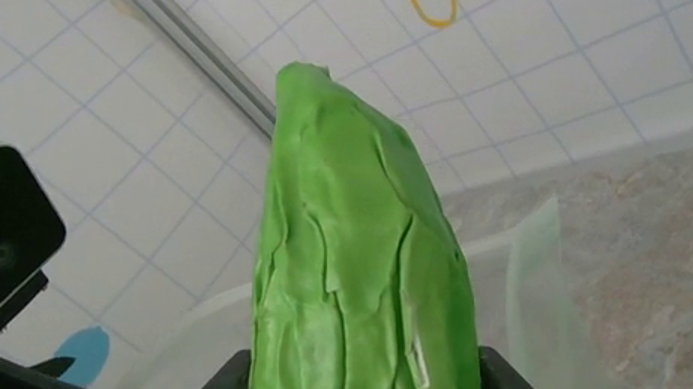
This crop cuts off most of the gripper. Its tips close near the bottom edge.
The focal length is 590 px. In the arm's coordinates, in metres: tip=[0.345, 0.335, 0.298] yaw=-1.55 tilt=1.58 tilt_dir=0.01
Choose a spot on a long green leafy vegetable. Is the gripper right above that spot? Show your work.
Long green leafy vegetable: pixel (356, 317)
Spot straight below the gripper: below the image
Offset right in the image ≈ 0.016 m
Offset up in the image ≈ -0.014 m, ignoring height (the point only appears above the landing spot because of the viewpoint)
Image right, in the arm's axes = (cos(yaw), sin(yaw)) = (cos(-1.55), sin(-1.55)) = (0.021, -1.000)
Image up, in the arm's axes = (-sin(yaw), cos(yaw)) = (1.000, 0.021)
Move = offset right × image right + offset up × image up = 0.016 × (0.021, -1.000) + (-0.014) × (1.000, 0.021) = (-0.014, -0.016) m
New position = tip + move = (0.345, 0.335) + (-0.014, -0.016) = (0.331, 0.319) m
Distance to move = √((-0.014)² + (-0.016)²) = 0.021 m
Lined up (within 0.02 m)? 0.021 ≥ 0.02, so no
